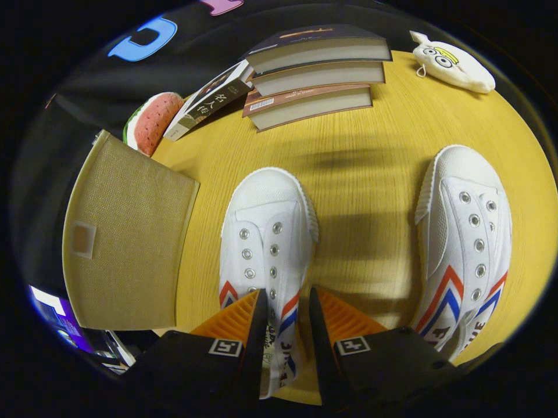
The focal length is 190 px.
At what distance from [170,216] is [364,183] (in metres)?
0.248

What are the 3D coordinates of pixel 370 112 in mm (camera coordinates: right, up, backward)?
(114, 143, -193)

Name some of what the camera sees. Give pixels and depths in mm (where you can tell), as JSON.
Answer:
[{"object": "beige fabric storage box", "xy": [127, 244], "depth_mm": 174}, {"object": "watermelon-shaped plush", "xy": [153, 119], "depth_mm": 406}, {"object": "yellow wooden table", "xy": [365, 145], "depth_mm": 183}, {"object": "white plush pouch", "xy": [453, 64]}]

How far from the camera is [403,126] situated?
16.9 centimetres

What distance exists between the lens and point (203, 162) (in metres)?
0.300

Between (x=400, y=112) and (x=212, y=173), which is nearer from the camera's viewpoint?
(x=400, y=112)

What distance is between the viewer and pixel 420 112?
16.2cm

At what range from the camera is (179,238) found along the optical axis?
10.02 inches

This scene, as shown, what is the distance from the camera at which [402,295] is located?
0.125 metres

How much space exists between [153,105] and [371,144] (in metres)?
0.596

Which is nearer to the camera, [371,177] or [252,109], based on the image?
[371,177]

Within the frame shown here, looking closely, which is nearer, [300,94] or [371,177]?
[371,177]

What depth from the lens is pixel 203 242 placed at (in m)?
0.244

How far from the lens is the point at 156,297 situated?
0.206 metres

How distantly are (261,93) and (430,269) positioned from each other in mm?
292

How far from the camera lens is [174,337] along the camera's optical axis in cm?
6.0

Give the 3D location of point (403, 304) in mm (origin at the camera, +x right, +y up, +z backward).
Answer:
(109, -96, -121)

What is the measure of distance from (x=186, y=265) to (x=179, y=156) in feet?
0.842
